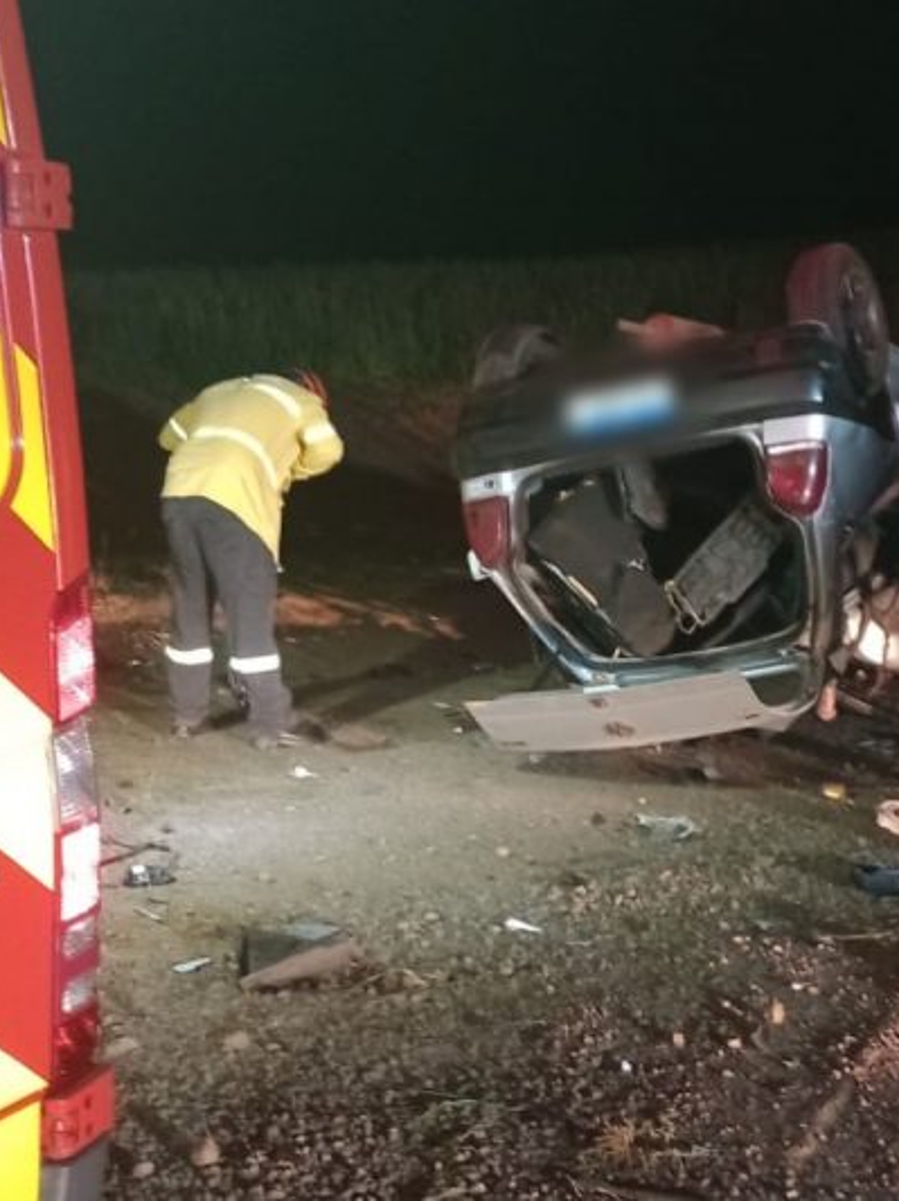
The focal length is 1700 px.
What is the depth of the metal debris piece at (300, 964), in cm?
445.3
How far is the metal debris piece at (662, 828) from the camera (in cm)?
568.8
